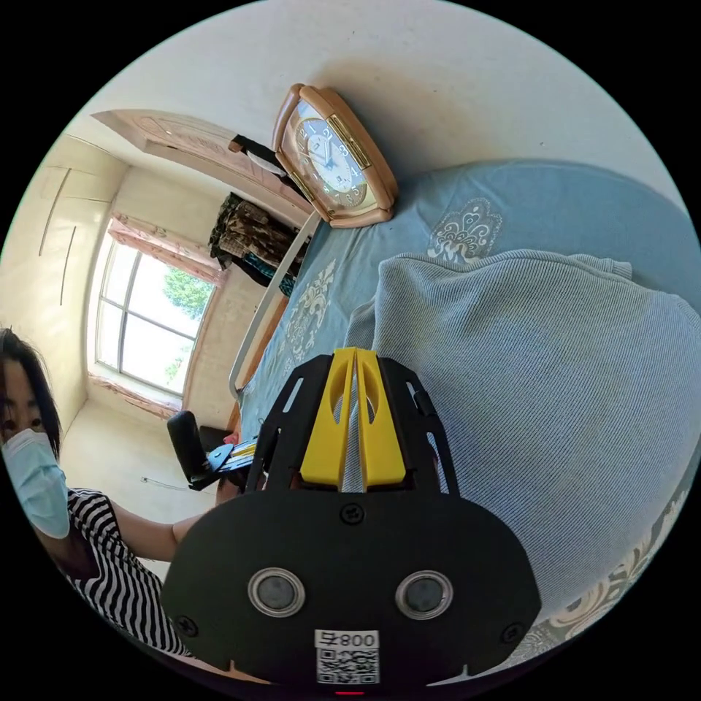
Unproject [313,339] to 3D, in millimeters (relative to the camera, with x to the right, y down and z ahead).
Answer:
(-108, -43, 521)

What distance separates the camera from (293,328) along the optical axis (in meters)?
0.66

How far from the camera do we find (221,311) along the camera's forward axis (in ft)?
8.81

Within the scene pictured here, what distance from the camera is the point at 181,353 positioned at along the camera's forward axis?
280.8 cm

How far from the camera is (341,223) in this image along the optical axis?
61.3 cm

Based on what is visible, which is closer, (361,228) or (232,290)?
(361,228)

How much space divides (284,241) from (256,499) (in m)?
2.24

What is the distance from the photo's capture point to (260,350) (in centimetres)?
313.2

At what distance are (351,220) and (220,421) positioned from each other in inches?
168.35

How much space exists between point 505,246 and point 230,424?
452.0 centimetres

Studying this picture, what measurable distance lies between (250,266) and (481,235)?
259.8cm

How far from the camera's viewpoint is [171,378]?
9.486 ft

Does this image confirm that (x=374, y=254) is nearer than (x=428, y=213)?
No

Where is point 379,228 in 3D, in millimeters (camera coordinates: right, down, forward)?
(59, -310, 444)

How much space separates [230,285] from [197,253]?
2.296ft

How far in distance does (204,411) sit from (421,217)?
4.36m

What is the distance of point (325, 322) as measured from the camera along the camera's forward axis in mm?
502

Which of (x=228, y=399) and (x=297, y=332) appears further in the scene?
(x=228, y=399)

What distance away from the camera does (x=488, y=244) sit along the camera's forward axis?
8.11 inches

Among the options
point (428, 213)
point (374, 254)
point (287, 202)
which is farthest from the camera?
point (287, 202)

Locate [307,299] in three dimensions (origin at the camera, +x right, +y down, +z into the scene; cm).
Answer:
(-15.7, -18.4, 65.0)

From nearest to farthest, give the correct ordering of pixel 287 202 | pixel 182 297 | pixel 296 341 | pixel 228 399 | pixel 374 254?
pixel 374 254 < pixel 296 341 < pixel 287 202 < pixel 182 297 < pixel 228 399

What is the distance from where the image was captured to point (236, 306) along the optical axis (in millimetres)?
2735
